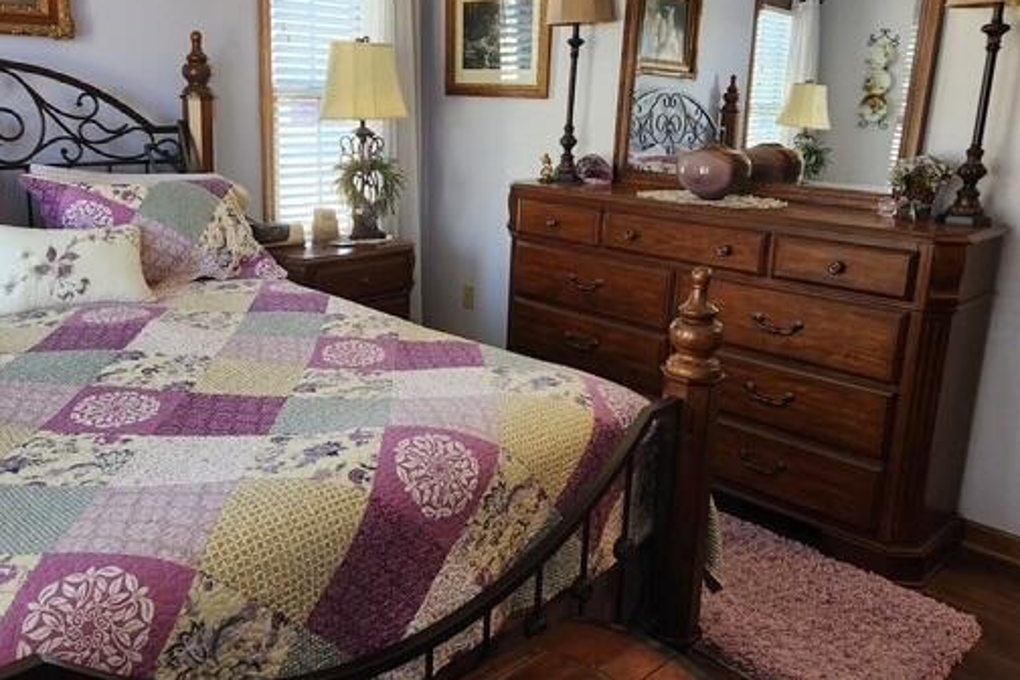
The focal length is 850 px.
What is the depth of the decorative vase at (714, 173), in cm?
289.3
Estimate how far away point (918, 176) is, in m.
2.445
